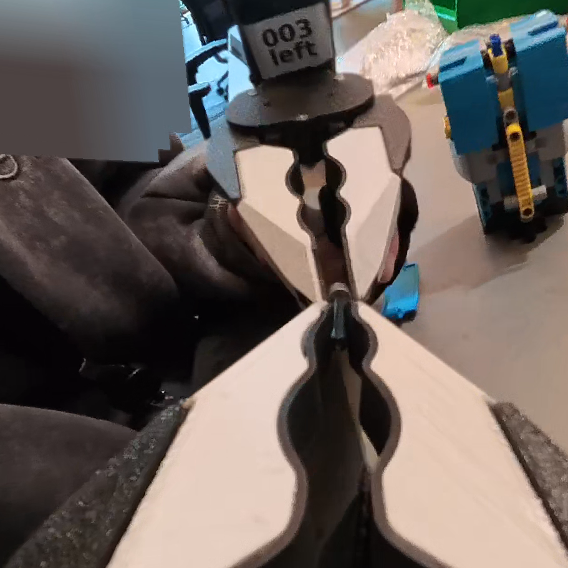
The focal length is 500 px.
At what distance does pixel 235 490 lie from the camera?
75 millimetres

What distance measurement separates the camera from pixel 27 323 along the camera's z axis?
26.3 centimetres

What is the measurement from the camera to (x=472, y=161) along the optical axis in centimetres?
30.2

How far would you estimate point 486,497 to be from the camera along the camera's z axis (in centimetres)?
6.9

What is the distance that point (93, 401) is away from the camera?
0.956 feet

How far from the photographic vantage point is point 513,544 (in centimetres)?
6.1

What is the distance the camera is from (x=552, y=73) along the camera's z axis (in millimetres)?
262

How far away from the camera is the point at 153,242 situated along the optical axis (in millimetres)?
389
